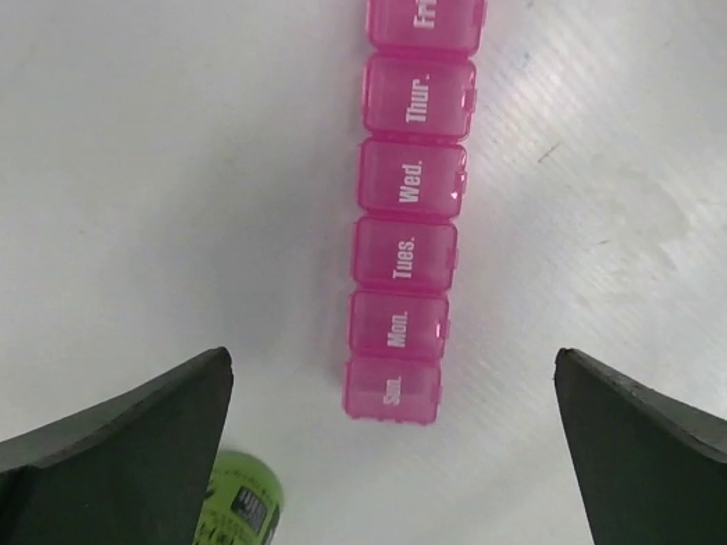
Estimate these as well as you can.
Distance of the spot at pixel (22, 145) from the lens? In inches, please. 9.4 inches
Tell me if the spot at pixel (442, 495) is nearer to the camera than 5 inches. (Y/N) N
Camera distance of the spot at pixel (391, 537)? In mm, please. 262 millimetres
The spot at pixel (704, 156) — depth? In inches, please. 8.2 inches
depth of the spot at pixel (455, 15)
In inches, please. 7.4 inches
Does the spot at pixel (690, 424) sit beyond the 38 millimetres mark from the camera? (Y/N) Y
